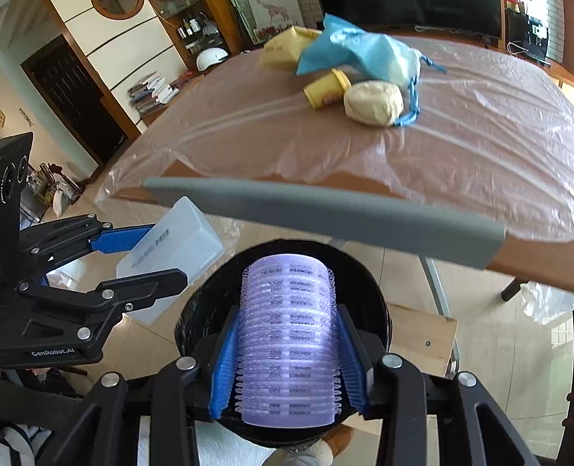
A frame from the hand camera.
Depth-wise, how much farther is the spot at 286,117 than the spot at 432,153?
=> 0.079 metres
I'd like to know how much farther the spot at 140,368 is than the spot at 439,350 from where the camera is.
=> 0.620 metres
The spot at 385,278 further away than the spot at 368,327? Yes or no?
=> yes
Give me the depth of the spot at 135,363.
=> 1.010 metres
how far the spot at 286,117 from the spot at 385,278
=> 0.800 metres
